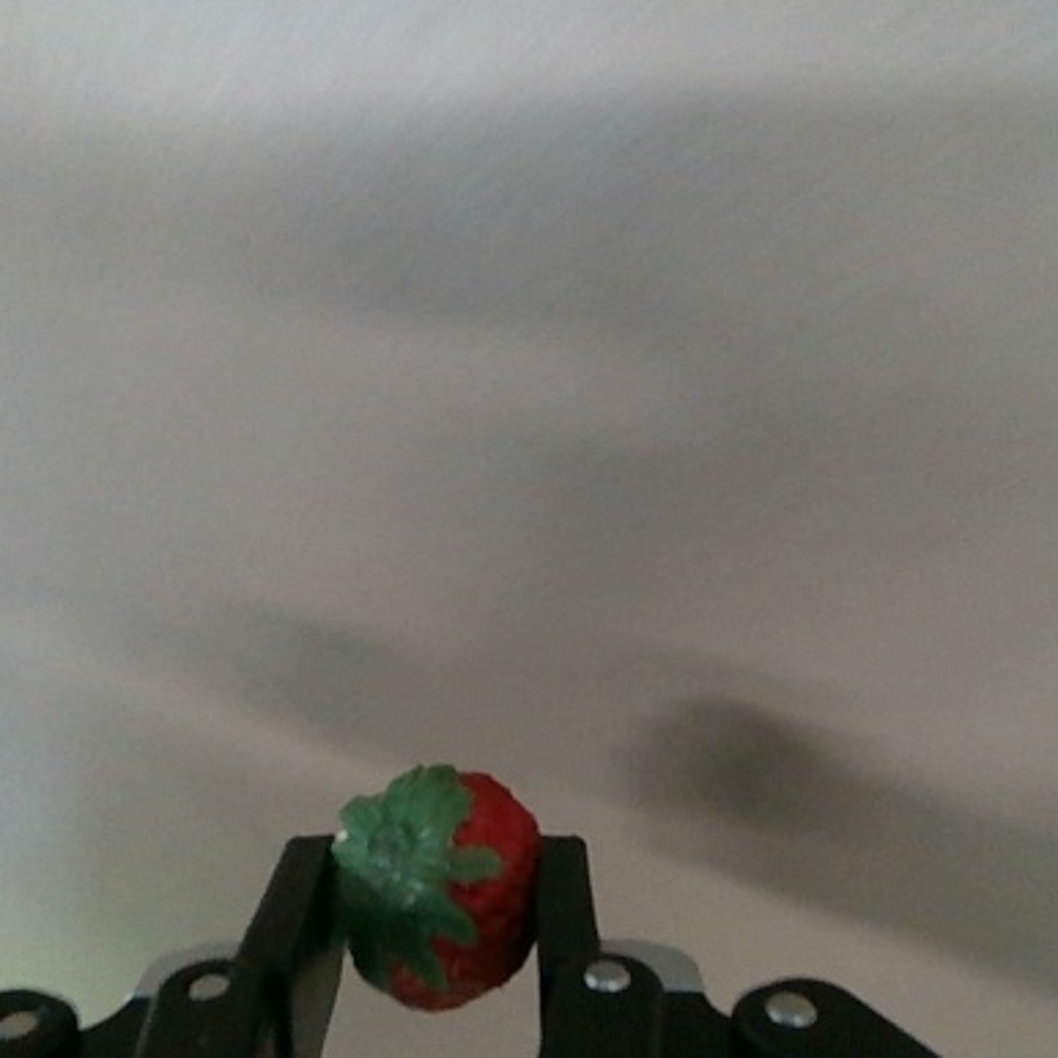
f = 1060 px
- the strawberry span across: 3 cm.
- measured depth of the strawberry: 14 cm.
